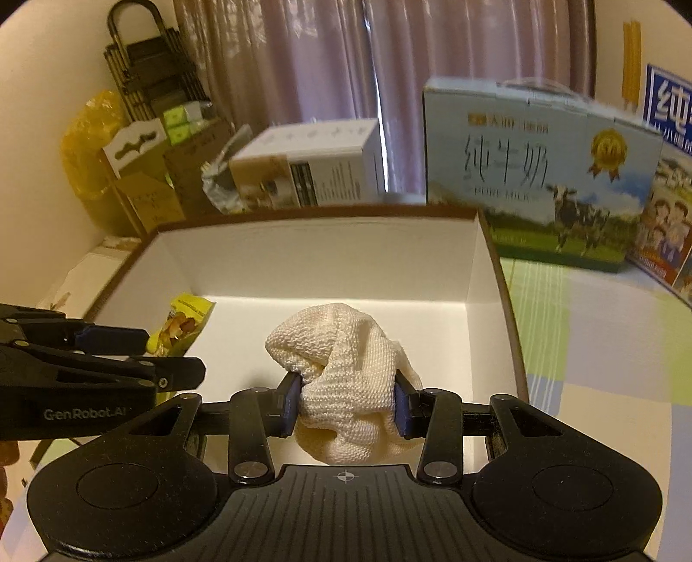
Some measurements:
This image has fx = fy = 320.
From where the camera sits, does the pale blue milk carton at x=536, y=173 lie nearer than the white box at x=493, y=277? No.
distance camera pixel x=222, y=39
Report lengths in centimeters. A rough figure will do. Around 113 centimeters.
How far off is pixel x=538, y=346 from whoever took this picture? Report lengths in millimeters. Roughly 279 millimeters.
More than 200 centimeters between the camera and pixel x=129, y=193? No.
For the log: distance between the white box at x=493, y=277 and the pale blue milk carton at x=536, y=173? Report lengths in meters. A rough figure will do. They're about 0.17 meters apart.
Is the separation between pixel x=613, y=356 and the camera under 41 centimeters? Yes.
